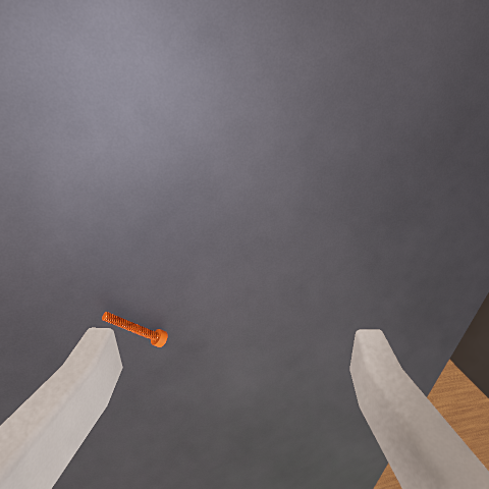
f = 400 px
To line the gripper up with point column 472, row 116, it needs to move 10.5 cm to the right.
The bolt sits 5.1 cm from the gripper's fingertips.
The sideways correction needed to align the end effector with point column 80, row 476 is 8.8 cm to the left.
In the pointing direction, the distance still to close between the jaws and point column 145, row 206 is 3.1 cm.
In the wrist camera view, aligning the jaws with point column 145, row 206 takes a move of 3.5 cm to the left and 4.4 cm up.
